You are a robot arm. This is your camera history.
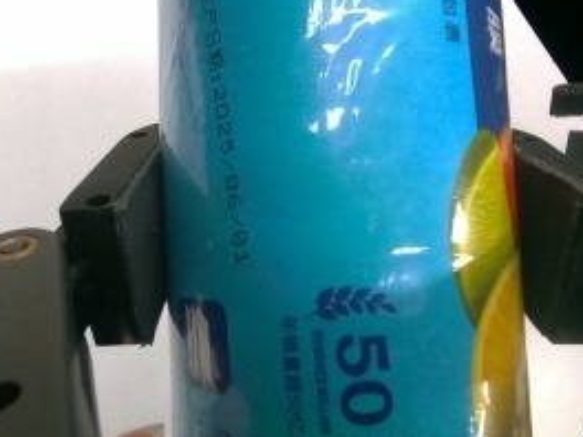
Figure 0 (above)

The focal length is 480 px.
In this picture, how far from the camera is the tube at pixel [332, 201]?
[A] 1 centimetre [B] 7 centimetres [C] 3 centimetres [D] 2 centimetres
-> B
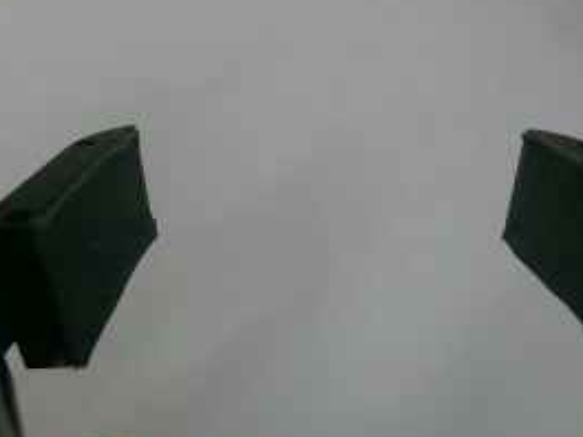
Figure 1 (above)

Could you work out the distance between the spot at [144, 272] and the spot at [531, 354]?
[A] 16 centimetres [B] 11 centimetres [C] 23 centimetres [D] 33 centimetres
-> A
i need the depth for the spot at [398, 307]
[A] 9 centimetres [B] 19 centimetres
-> B
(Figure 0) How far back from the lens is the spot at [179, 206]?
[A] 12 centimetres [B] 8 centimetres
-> B
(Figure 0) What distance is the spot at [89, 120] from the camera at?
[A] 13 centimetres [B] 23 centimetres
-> B
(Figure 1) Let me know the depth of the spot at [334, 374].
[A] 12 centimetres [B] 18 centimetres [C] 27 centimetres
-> B
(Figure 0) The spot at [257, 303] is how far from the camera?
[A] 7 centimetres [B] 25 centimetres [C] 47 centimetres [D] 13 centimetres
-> A
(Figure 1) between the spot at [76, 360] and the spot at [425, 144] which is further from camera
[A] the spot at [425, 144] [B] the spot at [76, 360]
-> A
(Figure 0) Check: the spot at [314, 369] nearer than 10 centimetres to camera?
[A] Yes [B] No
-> A
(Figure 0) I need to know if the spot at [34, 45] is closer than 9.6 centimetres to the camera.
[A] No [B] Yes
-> A
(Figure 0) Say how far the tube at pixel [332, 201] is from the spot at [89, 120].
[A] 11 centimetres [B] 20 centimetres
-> B
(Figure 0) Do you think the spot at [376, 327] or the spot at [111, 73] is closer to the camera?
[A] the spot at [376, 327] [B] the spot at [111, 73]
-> A
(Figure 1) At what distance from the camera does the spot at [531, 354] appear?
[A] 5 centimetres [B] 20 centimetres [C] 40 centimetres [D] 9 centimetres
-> B
